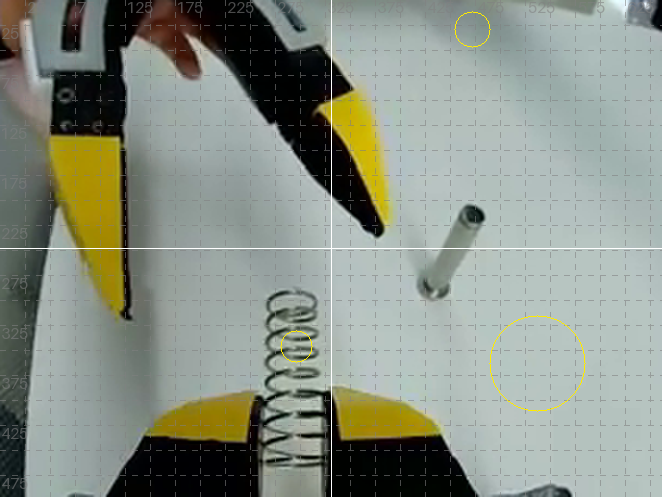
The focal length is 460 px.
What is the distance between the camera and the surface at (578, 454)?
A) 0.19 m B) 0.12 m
A) 0.19 m
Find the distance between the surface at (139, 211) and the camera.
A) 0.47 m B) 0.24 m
B) 0.24 m
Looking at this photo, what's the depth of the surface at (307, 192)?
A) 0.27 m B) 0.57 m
A) 0.27 m
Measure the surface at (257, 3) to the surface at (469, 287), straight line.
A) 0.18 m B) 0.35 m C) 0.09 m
A) 0.18 m
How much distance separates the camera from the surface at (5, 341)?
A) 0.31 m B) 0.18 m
B) 0.18 m
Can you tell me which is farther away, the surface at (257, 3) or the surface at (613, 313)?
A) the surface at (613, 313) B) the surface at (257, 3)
A) the surface at (613, 313)
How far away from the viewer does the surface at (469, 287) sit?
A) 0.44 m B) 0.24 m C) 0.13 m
B) 0.24 m
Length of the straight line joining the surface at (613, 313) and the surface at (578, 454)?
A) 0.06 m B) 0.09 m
B) 0.09 m
